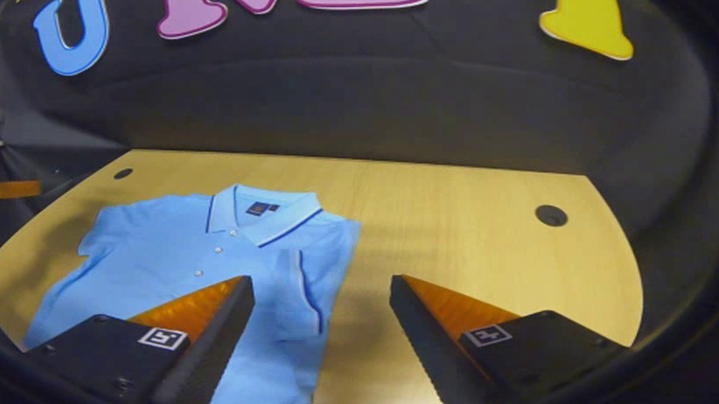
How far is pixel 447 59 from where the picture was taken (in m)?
0.317

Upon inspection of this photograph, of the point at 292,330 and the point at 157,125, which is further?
the point at 157,125

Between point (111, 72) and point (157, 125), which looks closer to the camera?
point (111, 72)

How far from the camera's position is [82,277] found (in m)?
0.254

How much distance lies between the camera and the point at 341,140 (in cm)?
47.6

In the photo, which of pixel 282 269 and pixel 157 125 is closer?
pixel 282 269

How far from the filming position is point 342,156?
0.511 m

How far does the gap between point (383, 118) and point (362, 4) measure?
0.645ft

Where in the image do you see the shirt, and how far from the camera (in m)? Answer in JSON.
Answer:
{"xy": [178, 261], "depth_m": 0.315}

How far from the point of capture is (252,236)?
351 millimetres

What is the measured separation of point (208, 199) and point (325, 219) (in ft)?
0.673

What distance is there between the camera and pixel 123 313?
22.8 centimetres

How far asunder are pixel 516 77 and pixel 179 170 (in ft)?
2.084

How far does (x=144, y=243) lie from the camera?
13.16 inches

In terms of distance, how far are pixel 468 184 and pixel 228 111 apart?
427 mm

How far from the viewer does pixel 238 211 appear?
1.299 feet

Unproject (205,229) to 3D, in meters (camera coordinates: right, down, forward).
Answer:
(-0.216, 0.046, 0.365)

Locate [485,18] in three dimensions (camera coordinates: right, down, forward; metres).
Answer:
(0.164, -0.240, 0.255)
